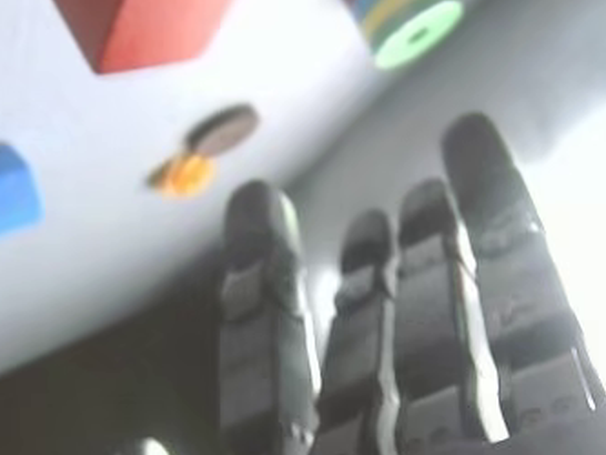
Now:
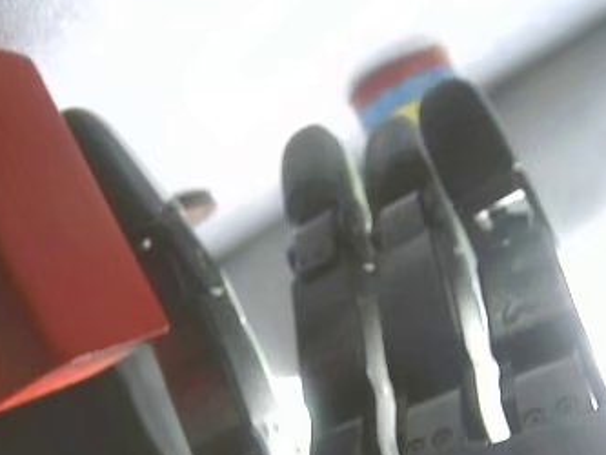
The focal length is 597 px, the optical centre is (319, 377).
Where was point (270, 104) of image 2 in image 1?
[259, 21]
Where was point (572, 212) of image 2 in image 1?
out of view
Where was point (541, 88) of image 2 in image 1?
out of view
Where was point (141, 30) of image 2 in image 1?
out of view
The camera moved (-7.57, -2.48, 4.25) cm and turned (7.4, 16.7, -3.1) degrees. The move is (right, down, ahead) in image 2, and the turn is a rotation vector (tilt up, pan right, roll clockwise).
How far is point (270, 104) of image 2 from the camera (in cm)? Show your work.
Match in image 1: (259, 21)
Lens distortion: small
Without the rotation = (259, 21) rotated by (-7.4, -16.7, 3.1) degrees = (101, 92)
Disparity in x = 101 - 270 = -169 px
Pixels from centre = 101 - 319 = -218 px
Depth = (focal length * move right - pixels from centre * move ahead) / disparity = (597 * (-7.57) - (-218) * 4.25) / (-169) = (-4519.29 - (-926.5)) / (-169) = -3592.79 / (-169) = 21.3 cm
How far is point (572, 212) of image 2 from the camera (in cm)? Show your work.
Match in image 1: out of view, so can't triangulate
Depth ≈ 33.1 cm
